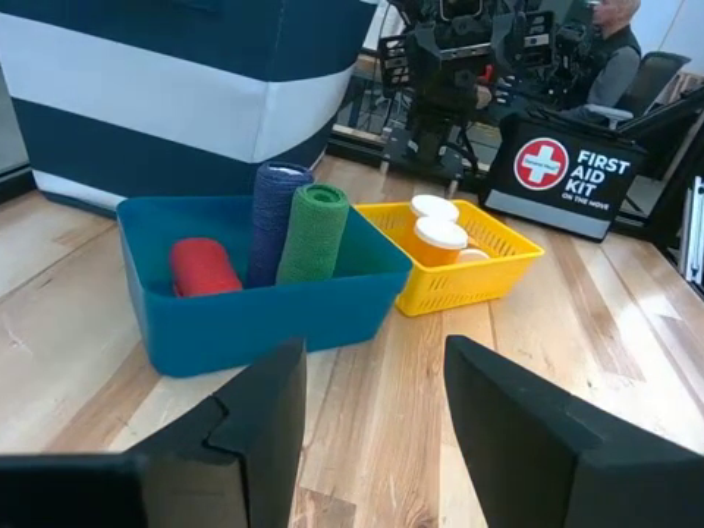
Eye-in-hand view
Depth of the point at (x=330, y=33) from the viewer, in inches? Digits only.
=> 15.4
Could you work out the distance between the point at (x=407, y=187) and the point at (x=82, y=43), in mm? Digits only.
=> 446
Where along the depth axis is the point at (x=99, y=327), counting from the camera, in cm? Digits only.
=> 31.3
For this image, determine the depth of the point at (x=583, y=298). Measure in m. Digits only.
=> 0.509
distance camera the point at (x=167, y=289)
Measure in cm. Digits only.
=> 35.4
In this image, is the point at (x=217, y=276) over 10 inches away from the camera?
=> yes
